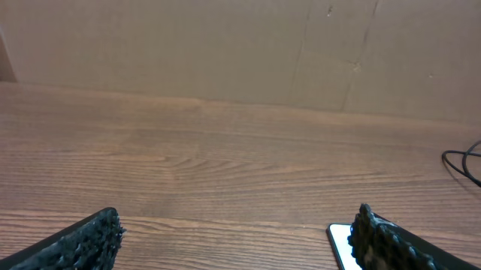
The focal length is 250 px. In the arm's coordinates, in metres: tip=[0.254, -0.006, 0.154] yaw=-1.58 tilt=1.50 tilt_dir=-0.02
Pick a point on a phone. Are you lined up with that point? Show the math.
Phone: at (338, 229)
Going straight down, the gripper lands: below the picture
Offset right in the picture ≈ 0.141 m
Offset up in the picture ≈ 0.133 m
Picture right, in the arm's axes = (cos(yaw), sin(yaw)) = (cos(-1.58), sin(-1.58)) = (-0.009, -1.000)
Picture up, in the arm's axes = (-sin(yaw), cos(yaw)) = (1.000, -0.009)
Move = offset right × picture right + offset up × picture up = 0.141 × (-0.009, -1.000) + 0.133 × (1.000, -0.009) = (0.132, -0.142) m
Target = tip + move = (0.254, -0.006) + (0.132, -0.142) = (0.386, -0.148) m
Length of the move = √(0.132² + (-0.142)²) = 0.194 m
Lined up (within 0.02 m)? 0.194 ≥ 0.02, so no
